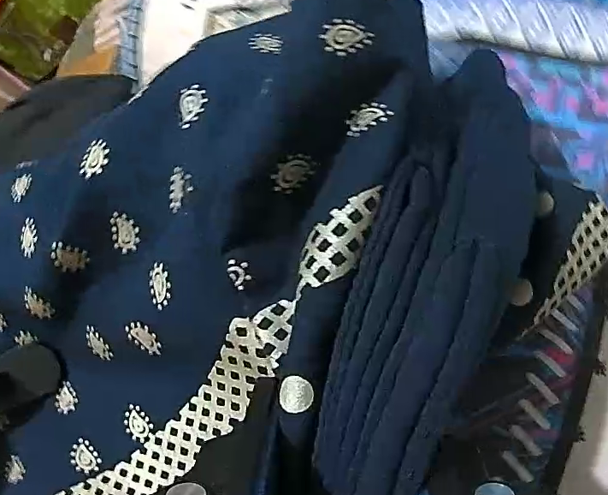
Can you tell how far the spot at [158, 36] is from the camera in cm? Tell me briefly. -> About 46.5 centimeters.
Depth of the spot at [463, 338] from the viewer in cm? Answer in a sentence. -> It's 8.9 centimeters away.
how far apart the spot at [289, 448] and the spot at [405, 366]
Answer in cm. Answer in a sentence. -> It's about 2.8 centimeters.
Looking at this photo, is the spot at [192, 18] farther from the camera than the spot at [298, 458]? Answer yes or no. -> Yes.
